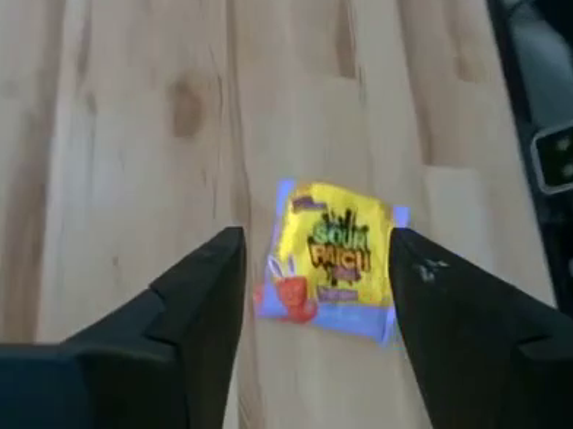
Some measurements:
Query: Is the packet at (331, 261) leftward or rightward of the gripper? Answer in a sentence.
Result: Horizontally, the packet at (331, 261) is offset from the gripper to the right.
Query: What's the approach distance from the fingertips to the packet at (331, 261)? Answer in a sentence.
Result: Along where the gripper points, the separation between its tips and the packet at (331, 261) is 12.3 cm.
